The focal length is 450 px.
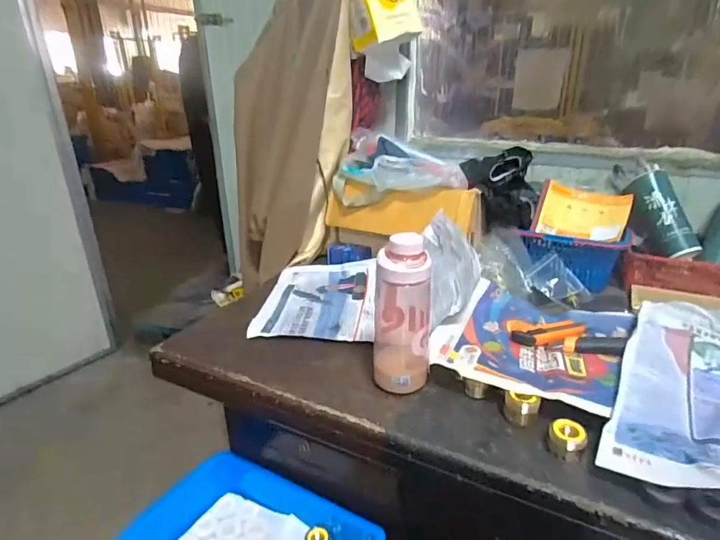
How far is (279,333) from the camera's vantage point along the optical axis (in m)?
0.747

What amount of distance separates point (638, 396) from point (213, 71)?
1.317 meters

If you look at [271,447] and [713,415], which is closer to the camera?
[713,415]

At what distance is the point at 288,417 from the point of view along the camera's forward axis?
0.630 metres

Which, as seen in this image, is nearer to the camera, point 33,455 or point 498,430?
point 498,430

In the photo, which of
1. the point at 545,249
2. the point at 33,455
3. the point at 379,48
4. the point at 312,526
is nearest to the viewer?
the point at 312,526

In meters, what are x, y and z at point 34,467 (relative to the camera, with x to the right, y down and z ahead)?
(-1.233, 0.748, 1.740)

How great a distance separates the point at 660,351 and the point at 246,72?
993 millimetres

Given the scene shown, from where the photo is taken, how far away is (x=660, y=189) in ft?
2.763

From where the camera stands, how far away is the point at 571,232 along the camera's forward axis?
89.7cm

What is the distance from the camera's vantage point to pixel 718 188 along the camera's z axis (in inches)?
32.99

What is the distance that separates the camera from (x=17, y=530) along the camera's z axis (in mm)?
1597

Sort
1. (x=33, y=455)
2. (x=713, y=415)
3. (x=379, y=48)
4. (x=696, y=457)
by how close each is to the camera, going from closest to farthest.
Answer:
1. (x=696, y=457)
2. (x=713, y=415)
3. (x=379, y=48)
4. (x=33, y=455)

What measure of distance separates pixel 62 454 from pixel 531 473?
199.9 cm

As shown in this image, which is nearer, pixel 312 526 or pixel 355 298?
pixel 312 526

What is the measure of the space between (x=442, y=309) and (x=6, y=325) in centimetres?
185.1

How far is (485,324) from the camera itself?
0.717 meters

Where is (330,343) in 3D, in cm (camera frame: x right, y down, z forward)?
(-4.7, 11.8, 73.0)

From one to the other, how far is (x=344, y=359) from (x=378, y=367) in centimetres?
8.8

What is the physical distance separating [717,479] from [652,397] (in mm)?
136

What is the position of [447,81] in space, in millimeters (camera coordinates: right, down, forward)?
(208, -448, 1067)

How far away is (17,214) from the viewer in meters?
1.816

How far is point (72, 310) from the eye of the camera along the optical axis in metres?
1.962
